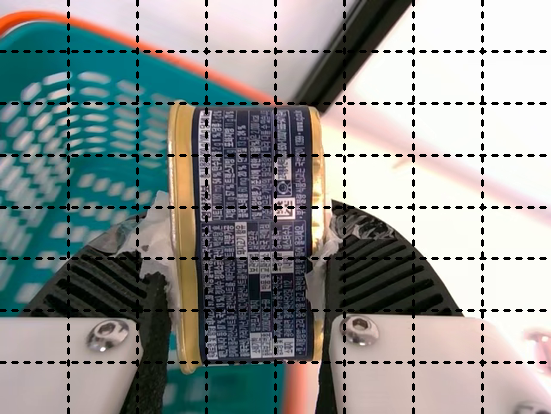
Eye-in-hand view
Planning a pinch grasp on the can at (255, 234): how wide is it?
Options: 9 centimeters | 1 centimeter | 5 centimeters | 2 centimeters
5 centimeters

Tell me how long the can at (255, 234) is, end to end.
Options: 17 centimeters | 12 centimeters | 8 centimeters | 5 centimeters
8 centimeters

